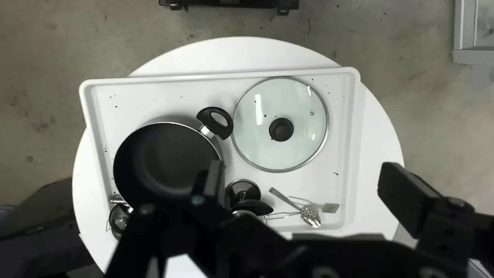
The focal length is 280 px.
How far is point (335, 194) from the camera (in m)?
0.773
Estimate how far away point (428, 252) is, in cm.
8.3
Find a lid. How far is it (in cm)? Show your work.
Location: (266, 133)
Edge pixels: (279, 77), (279, 172)
Apparent size = 172 - 77 = 95 px
Actual size: about 24.5 cm
Depth = focal length * actual size / apparent size = 280 * 24.5 / 95 = 72.2 cm
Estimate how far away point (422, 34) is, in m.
1.329
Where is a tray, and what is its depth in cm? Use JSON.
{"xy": [208, 90], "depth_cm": 69.2}
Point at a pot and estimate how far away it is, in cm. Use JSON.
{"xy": [168, 158], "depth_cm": 74.1}
